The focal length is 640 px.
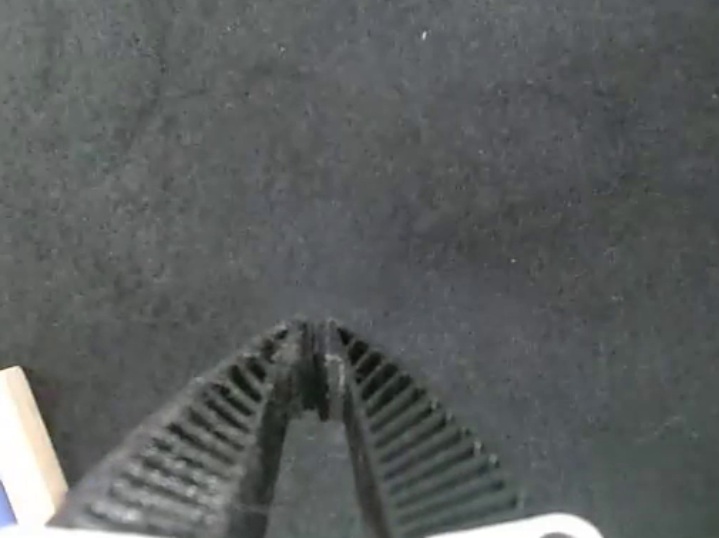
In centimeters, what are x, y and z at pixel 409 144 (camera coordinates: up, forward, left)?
(3.0, 15.5, -1.2)

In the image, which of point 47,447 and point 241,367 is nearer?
point 241,367

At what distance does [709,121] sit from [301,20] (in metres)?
0.099

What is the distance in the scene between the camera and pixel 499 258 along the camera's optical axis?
155 mm

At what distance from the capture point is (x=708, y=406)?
154 millimetres

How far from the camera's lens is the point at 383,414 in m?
0.103

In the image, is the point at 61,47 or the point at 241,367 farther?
the point at 61,47

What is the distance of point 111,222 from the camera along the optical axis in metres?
0.162

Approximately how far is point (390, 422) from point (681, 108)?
0.343 feet

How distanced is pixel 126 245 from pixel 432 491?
0.351ft

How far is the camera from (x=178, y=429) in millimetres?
97

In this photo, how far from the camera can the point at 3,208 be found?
16.4cm

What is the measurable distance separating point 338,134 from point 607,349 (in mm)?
82

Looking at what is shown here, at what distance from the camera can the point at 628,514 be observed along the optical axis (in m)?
0.157

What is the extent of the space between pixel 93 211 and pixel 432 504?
11.7cm

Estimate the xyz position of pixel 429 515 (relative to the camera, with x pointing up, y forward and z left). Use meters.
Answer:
(-0.032, 0.084, -0.009)

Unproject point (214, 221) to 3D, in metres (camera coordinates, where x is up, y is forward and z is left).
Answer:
(0.012, 0.160, 0.036)

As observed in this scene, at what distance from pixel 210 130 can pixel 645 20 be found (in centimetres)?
10.6

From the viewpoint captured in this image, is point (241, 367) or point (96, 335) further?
point (96, 335)

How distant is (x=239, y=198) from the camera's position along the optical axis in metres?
0.159

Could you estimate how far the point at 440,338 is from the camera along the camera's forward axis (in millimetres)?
158
